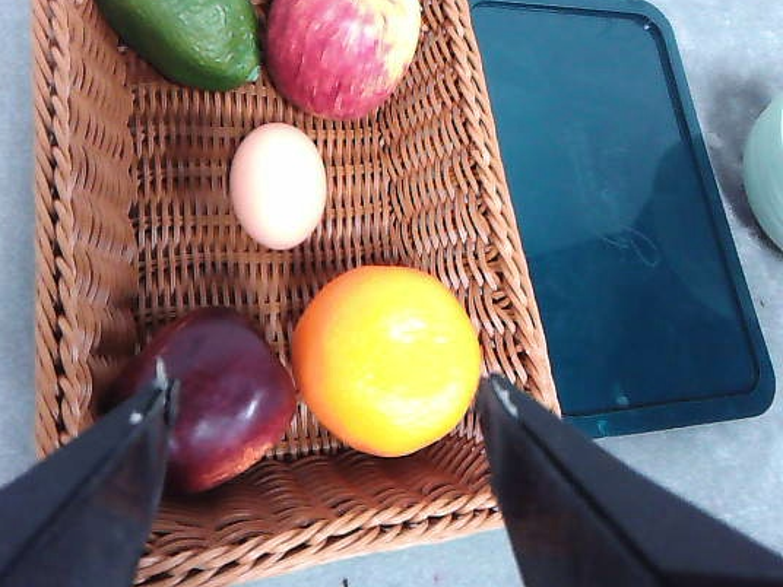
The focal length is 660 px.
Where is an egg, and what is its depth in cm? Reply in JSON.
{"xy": [278, 183], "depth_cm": 28.8}
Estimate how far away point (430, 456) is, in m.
0.295
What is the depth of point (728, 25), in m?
0.478
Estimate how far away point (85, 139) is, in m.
0.267
